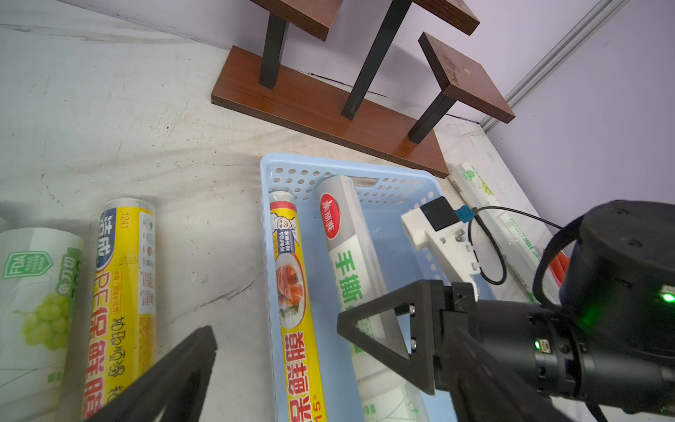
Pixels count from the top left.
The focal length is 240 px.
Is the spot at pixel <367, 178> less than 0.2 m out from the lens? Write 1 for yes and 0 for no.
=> 0
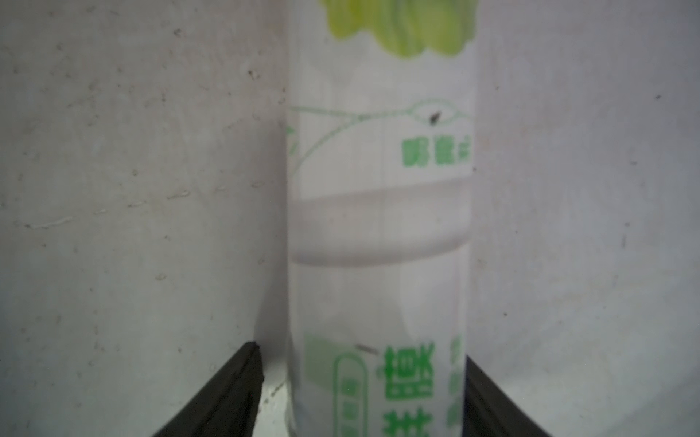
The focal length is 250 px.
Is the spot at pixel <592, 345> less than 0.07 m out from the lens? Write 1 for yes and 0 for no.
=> 0
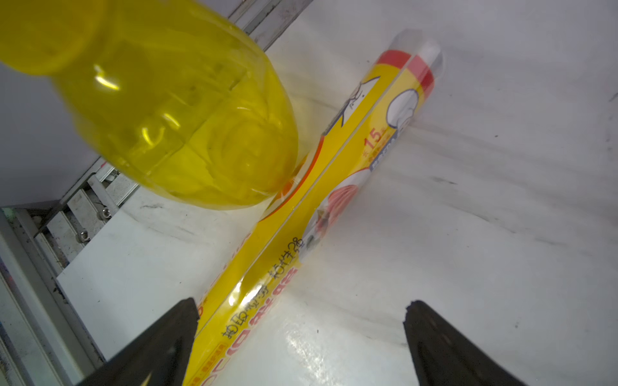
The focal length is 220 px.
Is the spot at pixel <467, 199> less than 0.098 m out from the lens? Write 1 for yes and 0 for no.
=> 0
